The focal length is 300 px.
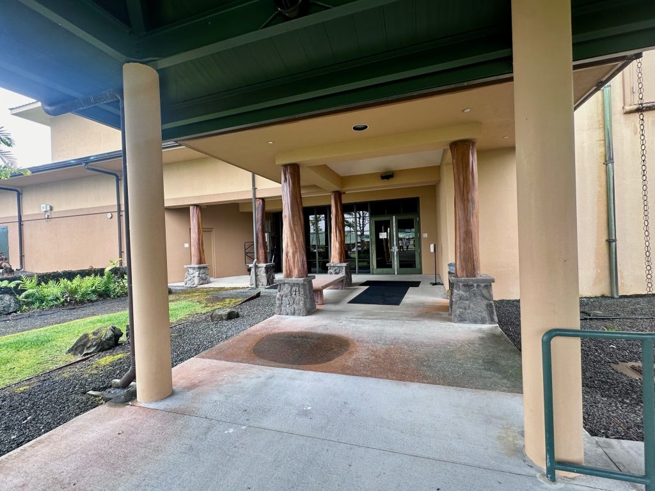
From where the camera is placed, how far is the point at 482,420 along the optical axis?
234 cm

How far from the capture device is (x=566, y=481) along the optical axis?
1.72 meters

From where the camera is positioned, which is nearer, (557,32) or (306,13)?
(557,32)

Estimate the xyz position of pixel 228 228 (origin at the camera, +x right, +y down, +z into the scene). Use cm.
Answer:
(-497, -85, 1485)

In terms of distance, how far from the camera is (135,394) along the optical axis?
2926 millimetres

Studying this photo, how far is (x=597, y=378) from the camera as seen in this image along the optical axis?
306cm

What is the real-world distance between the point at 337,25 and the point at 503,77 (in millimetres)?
1607

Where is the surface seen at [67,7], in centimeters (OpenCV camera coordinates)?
(-190, -174, 216)

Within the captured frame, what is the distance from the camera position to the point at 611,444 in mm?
2006

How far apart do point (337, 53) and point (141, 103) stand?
6.21 ft

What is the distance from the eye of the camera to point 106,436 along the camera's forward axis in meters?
2.29

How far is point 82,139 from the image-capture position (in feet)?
43.0

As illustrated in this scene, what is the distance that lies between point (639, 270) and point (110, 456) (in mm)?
9466

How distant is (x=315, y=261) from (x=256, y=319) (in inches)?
348

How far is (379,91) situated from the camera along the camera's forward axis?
9.99 feet

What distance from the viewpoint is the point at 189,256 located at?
13.4 meters

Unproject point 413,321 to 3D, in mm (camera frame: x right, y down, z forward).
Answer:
(1535, 1352, 5270)

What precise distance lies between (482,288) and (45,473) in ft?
17.7

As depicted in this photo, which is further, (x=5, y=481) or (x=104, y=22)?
(x=104, y=22)

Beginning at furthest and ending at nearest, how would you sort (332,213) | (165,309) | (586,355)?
(332,213) → (586,355) → (165,309)

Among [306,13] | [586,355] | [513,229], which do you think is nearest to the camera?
[306,13]

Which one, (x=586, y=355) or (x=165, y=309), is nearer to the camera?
(x=165, y=309)

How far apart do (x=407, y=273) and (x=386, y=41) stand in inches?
419
